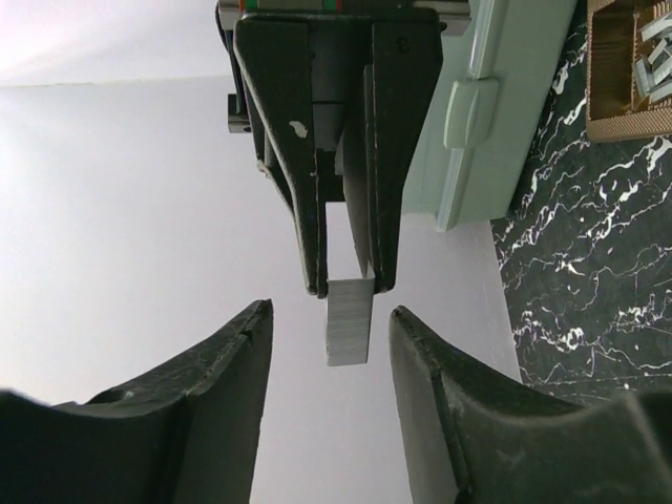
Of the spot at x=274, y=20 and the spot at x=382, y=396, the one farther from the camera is the spot at x=382, y=396.
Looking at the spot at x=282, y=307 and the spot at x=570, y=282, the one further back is the spot at x=282, y=307.
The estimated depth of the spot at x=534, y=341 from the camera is 66.9cm.
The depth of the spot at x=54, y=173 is 82.1cm.
